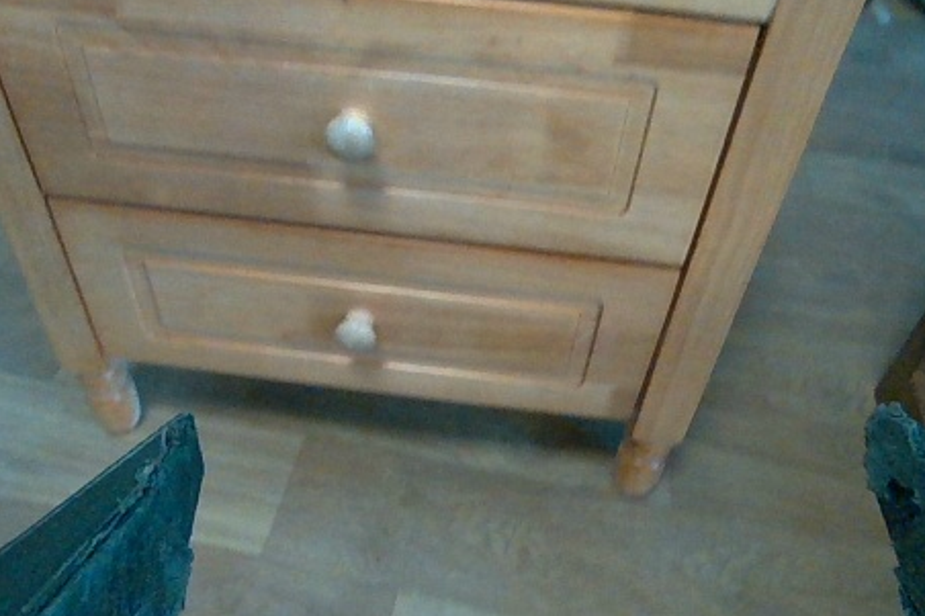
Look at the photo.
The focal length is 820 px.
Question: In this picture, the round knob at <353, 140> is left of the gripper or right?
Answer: left

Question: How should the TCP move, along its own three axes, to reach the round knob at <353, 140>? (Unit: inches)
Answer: left by 2.3 inches; down by 3.3 inches; forward by 11.8 inches

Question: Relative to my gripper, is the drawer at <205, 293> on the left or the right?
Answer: left

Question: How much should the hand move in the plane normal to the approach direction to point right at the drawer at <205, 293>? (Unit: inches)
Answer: left by 6.5 inches; down by 8.2 inches

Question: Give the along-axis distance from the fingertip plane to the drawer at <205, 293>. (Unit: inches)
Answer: 13.9 inches

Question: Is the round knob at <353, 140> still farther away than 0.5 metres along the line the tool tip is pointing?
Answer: no

